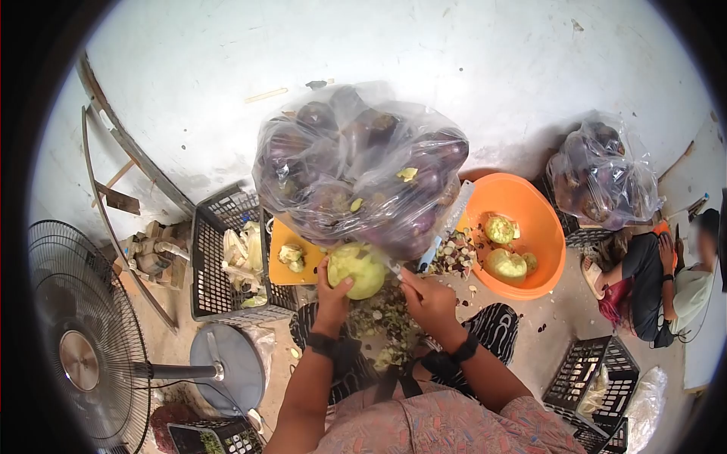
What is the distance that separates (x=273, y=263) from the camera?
0.61 m

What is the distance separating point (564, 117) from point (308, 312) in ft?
3.74

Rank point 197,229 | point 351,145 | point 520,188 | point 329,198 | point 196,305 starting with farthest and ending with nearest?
point 520,188
point 197,229
point 196,305
point 351,145
point 329,198

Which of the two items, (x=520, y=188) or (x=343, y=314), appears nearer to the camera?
(x=343, y=314)

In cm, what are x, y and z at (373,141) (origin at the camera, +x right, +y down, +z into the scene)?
(-2.8, -24.8, 54.4)

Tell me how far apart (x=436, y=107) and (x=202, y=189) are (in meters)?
1.01

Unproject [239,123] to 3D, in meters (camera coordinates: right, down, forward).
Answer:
(-0.462, -0.374, 0.571)

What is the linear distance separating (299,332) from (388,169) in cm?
36.6

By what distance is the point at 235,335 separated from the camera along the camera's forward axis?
72.0cm

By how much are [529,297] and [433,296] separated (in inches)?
21.73

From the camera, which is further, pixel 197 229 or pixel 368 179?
pixel 197 229

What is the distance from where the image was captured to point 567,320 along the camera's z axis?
0.78 meters

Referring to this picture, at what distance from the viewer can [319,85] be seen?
0.53 meters

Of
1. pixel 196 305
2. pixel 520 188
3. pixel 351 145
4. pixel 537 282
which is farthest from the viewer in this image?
pixel 520 188

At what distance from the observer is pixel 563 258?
0.70 meters

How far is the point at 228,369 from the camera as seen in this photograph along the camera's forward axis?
64.7 centimetres

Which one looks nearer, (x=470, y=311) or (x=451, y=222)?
(x=451, y=222)

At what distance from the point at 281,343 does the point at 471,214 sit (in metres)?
0.95

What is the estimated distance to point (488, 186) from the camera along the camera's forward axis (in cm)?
92.7

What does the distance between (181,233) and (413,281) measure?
4.259ft

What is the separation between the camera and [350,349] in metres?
0.40

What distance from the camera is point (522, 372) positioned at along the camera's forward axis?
0.70 meters

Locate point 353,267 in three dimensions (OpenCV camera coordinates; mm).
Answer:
(-53, 46, 398)
